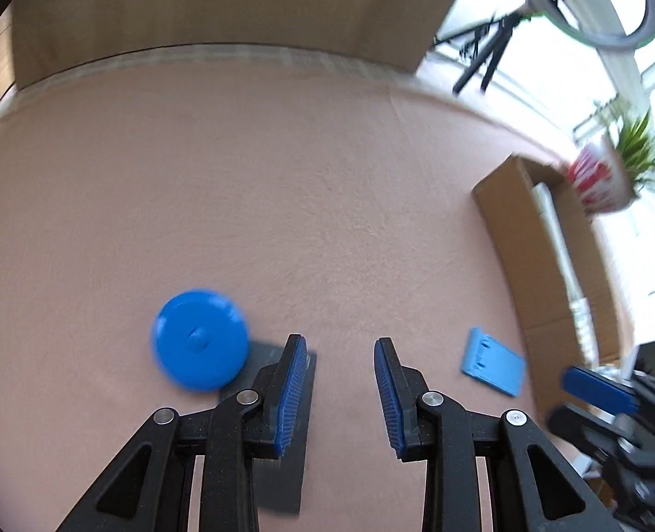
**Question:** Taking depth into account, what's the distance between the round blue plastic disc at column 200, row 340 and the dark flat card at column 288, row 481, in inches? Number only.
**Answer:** 3.6

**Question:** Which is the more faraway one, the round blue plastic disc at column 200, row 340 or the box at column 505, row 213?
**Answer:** box

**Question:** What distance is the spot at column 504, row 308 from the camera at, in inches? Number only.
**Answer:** 9.1

